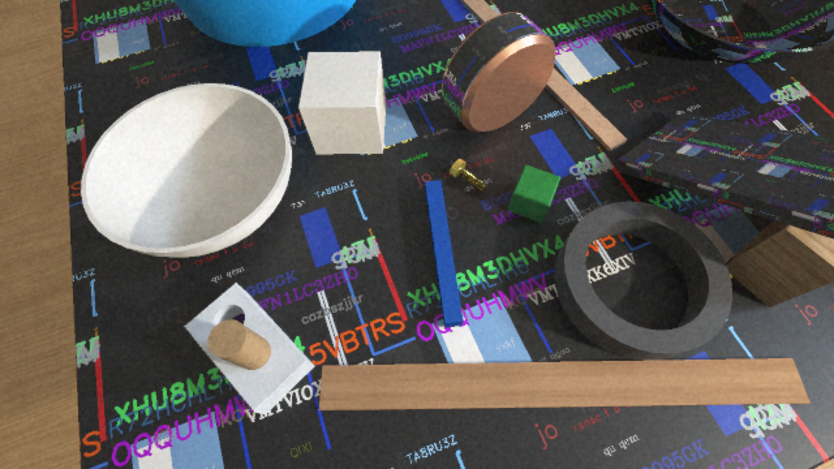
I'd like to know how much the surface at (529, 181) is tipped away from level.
around 0 deg

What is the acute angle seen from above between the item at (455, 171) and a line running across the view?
around 44 deg

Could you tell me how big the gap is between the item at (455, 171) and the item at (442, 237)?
around 0.012m

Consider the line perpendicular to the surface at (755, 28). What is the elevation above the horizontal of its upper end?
around 90 deg

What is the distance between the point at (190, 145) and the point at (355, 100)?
around 0.143m

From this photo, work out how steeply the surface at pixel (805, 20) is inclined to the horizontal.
around 43 deg

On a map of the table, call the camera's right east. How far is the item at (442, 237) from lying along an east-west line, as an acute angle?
around 84 deg

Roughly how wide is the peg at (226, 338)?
around 0.020m

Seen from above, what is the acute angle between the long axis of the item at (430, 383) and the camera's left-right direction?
around 1 deg

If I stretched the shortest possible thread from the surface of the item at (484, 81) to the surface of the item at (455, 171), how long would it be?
around 0.025m

